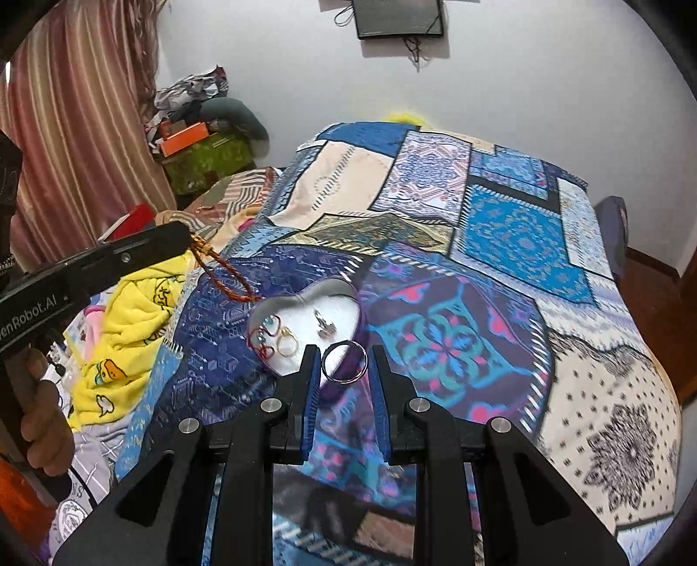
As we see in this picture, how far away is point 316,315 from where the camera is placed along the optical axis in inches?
9.09

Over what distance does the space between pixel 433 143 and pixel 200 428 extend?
0.693 meters

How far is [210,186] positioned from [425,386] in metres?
1.253

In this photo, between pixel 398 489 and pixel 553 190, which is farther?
pixel 553 190

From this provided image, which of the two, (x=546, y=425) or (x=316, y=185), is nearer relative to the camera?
(x=546, y=425)

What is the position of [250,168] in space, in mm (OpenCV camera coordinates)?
(-601, -810, 1629)

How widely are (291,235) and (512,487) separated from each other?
0.407m

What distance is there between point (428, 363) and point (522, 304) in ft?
0.459

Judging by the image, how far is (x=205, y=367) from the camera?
0.770 ft

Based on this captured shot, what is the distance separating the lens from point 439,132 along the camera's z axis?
1.915 ft

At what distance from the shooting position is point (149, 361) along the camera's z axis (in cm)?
36.8

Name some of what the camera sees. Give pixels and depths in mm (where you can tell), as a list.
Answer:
- purple heart-shaped box (305, 331): 223 mm
- silver ring (345, 362)
- cluttered green stand (205, 161): 1269 mm
- bracelet (227, 283)
- blue patchwork bedspread (501, 244): 389 mm

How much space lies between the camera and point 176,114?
3.552 ft

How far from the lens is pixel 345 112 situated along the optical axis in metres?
1.209

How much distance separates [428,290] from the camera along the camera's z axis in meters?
0.243

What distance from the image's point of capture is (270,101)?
128.3 cm

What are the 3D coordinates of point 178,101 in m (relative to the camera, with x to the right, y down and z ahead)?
(-0.949, -1.100, 1.085)

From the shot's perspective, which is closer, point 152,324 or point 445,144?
point 152,324
